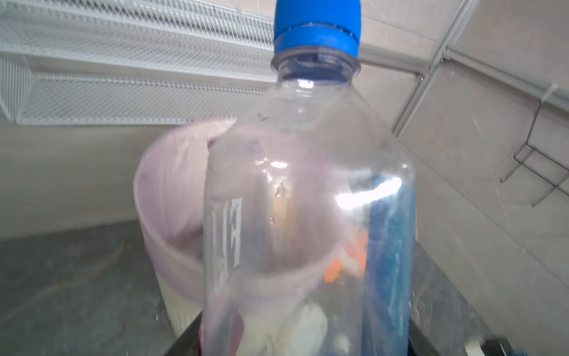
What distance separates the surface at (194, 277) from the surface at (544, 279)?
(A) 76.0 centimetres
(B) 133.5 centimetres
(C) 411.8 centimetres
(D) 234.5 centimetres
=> A
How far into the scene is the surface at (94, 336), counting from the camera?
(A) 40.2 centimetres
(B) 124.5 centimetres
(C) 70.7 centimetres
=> A
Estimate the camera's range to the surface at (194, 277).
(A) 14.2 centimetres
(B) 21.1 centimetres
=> B
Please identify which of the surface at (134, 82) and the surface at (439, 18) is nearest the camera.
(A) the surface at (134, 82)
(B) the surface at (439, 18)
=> A
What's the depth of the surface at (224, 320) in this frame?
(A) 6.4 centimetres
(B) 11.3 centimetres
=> A
